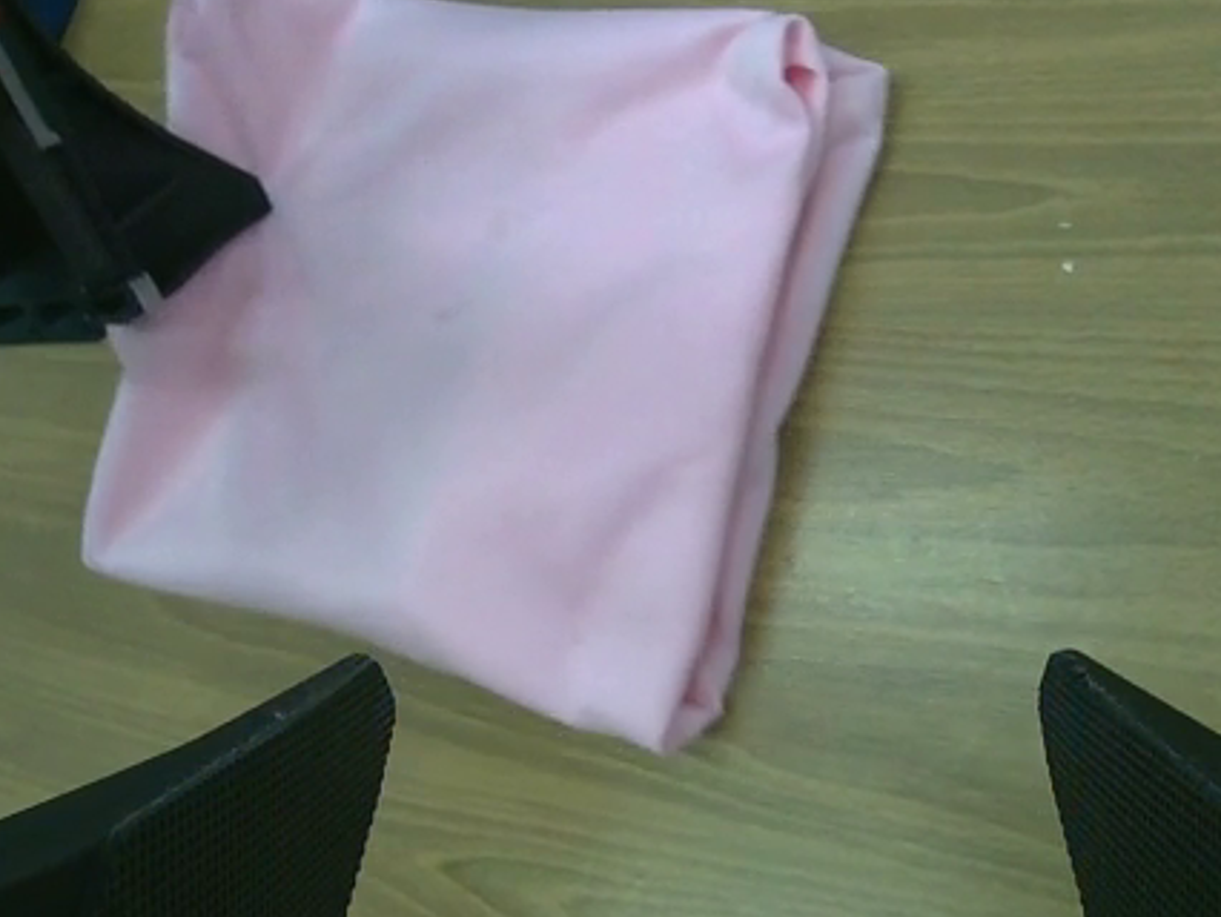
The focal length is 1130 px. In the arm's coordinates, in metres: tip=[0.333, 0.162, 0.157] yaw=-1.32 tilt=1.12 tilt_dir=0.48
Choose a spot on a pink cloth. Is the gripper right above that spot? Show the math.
Pink cloth: at (454, 419)
Going straight down, the gripper lands at: (981, 715)
Gap right in the image ≈ -0.141 m
Gap up in the image ≈ 0.088 m
Image right, in the arm's axes = (cos(yaw), sin(yaw)) = (cos(-1.32), sin(-1.32)) = (0.248, -0.969)
Image up, in the arm's axes = (-sin(yaw), cos(yaw)) = (0.969, 0.248)
Move = gap right × image right + gap up × image up = -0.141 × (0.248, -0.969) + 0.088 × (0.969, 0.248) = (0.050, 0.158) m
Goal = tip + move = (0.333, 0.162) + (0.050, 0.158) = (0.383, 0.320) m
Distance to move = √(0.050² + 0.158²) = 0.166 m
Lined up (within 0.02 m)? 0.166 ≥ 0.02, so no
